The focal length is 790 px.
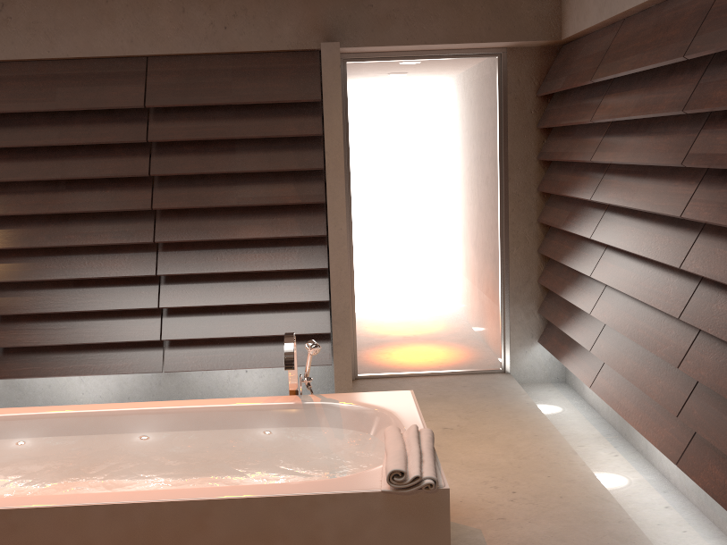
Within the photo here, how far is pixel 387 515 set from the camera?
221 centimetres

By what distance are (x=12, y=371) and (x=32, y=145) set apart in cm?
131

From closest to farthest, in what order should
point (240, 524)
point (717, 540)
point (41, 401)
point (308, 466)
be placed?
1. point (240, 524)
2. point (308, 466)
3. point (717, 540)
4. point (41, 401)

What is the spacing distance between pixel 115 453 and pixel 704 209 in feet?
7.25

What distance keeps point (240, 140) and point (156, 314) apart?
1.12m

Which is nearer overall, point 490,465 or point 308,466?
point 308,466

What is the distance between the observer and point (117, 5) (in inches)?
170

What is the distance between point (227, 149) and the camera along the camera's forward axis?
4463mm

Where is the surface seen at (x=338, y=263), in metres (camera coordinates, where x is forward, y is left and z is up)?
(4.35, 0.14, 0.05)

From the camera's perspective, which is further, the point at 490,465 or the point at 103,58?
the point at 103,58

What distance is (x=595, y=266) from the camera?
394cm

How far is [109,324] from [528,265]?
2.54m

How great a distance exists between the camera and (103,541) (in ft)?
7.16

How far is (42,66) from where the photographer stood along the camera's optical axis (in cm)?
441

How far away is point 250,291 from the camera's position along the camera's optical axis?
4.56 m

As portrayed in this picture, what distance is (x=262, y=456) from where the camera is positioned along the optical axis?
8.84 feet

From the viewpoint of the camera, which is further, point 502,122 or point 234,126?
point 502,122

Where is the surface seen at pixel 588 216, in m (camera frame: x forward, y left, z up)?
(4.07, -1.15, 0.29)

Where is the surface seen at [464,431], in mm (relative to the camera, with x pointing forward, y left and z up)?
(4034, -508, -804)

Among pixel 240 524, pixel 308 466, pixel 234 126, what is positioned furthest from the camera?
pixel 234 126

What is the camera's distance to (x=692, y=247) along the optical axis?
292 cm

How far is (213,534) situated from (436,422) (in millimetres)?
2148

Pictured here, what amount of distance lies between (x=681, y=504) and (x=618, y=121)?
1718 mm
